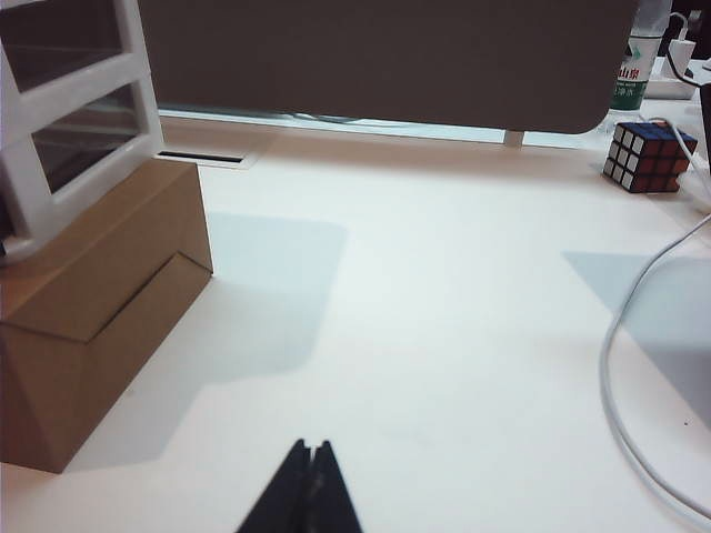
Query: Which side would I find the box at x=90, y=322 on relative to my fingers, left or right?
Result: Left
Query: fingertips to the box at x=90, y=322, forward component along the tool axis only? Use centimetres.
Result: 13.1 cm
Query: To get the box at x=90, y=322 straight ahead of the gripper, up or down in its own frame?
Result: Down
